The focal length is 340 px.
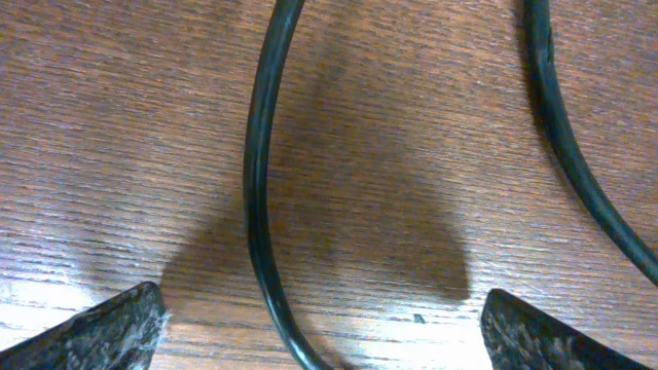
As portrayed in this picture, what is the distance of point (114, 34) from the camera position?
9.0 cm

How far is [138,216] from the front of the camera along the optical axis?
96mm

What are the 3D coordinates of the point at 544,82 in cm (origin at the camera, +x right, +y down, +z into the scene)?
(6.2, -3.0, 9.6)

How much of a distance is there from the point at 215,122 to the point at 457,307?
9.3 centimetres

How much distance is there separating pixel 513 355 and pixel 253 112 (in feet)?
0.30

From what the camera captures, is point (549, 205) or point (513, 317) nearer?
point (513, 317)

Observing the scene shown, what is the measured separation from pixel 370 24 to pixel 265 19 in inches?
1.15

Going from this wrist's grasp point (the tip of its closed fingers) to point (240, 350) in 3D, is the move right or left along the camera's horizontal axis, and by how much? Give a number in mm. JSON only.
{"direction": "left", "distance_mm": 27}

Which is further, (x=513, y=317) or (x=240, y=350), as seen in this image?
(x=240, y=350)

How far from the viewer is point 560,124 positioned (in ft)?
0.32

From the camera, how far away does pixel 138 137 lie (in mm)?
94

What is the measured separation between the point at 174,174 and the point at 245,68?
36mm

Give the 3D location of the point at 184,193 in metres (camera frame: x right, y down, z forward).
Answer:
(-0.042, 0.002, 0.096)

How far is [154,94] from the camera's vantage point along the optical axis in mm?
93

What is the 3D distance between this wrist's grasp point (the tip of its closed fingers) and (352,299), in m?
0.01

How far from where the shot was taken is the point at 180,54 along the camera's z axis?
92 millimetres

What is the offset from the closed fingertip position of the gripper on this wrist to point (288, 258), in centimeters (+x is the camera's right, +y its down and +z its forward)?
(-1.1, -1.2, 0.5)

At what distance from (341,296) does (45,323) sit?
89 mm

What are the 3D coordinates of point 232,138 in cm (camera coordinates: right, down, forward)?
(-2.8, -1.4, 9.5)

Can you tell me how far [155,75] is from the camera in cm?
9.2

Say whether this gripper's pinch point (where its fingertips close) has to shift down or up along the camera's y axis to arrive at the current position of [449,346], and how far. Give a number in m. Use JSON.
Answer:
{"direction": "down", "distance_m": 0.018}

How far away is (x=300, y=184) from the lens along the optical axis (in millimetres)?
98

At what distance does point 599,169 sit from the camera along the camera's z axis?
103mm

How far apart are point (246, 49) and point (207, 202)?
45 mm
